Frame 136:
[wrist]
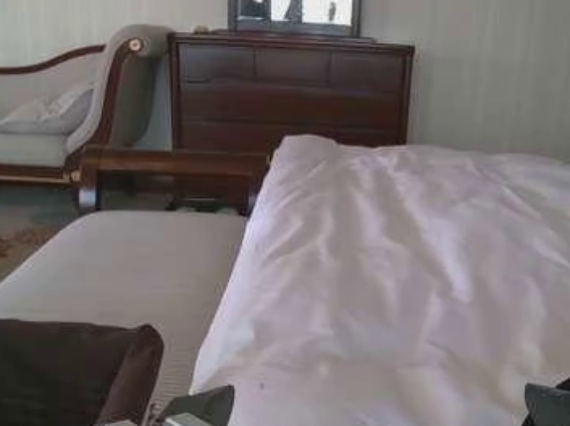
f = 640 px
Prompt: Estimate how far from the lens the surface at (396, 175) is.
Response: 1.32 m

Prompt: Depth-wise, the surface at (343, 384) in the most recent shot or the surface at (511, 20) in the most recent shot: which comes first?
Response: the surface at (343, 384) in the most recent shot

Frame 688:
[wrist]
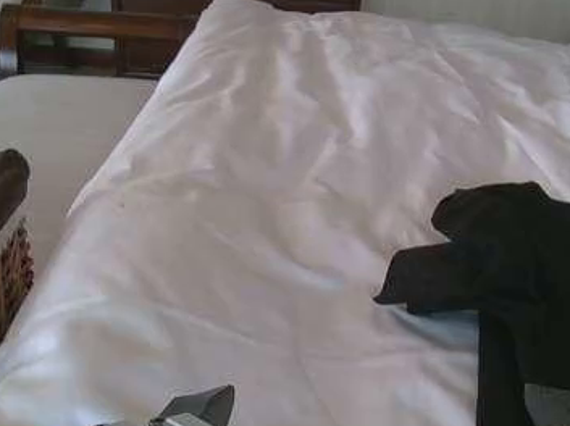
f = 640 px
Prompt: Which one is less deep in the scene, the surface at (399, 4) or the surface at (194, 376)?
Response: the surface at (194, 376)

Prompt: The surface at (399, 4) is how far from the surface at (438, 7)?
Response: 0.21 m

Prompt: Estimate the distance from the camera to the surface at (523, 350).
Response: 0.36 m

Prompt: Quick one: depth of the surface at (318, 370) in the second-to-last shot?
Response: 0.49 m

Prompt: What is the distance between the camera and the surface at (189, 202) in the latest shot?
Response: 0.50 m

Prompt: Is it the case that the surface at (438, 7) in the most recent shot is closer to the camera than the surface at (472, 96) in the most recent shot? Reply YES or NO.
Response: NO

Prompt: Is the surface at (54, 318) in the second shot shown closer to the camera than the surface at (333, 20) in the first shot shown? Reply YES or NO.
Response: YES

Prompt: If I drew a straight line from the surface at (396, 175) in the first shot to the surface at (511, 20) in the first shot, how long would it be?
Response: 2.48 m

